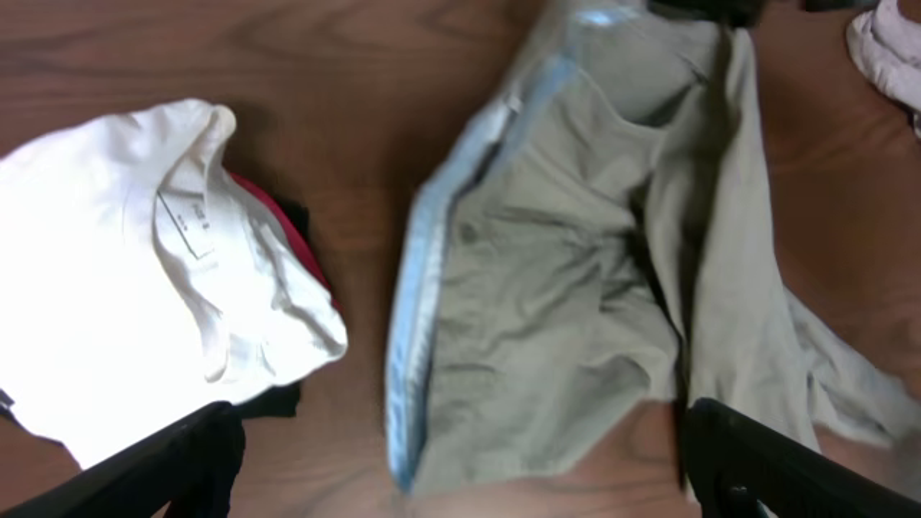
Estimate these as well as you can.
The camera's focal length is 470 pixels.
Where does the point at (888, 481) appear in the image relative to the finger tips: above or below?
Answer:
Below.
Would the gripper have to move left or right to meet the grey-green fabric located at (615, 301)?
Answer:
Right.
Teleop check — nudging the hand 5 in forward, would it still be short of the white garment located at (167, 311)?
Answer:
Yes.
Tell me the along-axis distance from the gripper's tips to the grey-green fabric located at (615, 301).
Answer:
30.0 cm.
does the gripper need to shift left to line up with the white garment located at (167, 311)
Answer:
Yes.
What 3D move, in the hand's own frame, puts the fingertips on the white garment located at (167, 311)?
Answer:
17.6 cm left; 7.8 cm down; 16.4 cm forward.
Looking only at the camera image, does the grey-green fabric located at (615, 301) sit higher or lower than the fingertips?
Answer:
Higher.
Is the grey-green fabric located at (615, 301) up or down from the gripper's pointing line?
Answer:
Down.
